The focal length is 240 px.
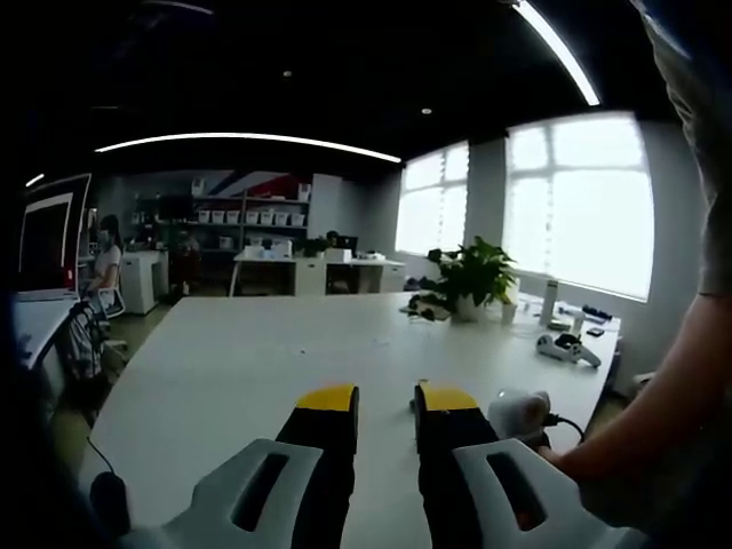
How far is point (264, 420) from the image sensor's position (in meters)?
0.308

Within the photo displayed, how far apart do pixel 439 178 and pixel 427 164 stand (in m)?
0.519

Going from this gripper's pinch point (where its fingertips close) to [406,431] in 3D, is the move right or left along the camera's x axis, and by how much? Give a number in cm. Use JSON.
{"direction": "right", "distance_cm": 4.3}

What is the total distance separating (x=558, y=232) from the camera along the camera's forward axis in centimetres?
204.0

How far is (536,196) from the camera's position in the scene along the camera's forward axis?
7.340ft

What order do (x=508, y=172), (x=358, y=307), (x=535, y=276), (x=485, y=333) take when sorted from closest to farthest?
(x=485, y=333), (x=358, y=307), (x=535, y=276), (x=508, y=172)

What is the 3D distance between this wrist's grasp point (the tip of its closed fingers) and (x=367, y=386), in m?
0.378

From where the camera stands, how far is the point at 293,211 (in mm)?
4438

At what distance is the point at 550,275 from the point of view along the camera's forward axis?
6.986 ft

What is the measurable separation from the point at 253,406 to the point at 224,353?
0.225 m

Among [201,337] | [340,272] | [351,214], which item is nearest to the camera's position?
[201,337]

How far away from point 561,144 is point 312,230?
444.4cm

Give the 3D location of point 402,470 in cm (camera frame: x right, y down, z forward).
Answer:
(2.7, 25.6, 24.8)

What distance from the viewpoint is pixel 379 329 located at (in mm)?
803

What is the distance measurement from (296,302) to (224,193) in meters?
4.201

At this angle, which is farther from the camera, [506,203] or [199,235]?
[199,235]

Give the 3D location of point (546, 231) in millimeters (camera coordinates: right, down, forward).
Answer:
(1808, -521, 2173)

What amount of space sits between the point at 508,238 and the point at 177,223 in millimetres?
5400

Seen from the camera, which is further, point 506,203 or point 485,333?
point 506,203

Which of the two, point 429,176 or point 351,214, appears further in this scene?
point 351,214

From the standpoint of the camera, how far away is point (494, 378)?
0.507m

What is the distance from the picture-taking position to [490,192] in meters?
2.727

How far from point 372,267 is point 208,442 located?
324.2cm

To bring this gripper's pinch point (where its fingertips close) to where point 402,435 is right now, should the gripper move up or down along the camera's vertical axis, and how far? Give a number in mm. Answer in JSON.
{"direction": "down", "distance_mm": 195}

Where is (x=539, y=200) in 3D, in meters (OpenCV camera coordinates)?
(1.796, -0.892, 2.222)

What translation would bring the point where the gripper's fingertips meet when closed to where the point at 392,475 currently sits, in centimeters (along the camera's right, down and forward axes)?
(1.7, 20.6, 11.4)

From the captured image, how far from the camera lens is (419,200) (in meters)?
4.014
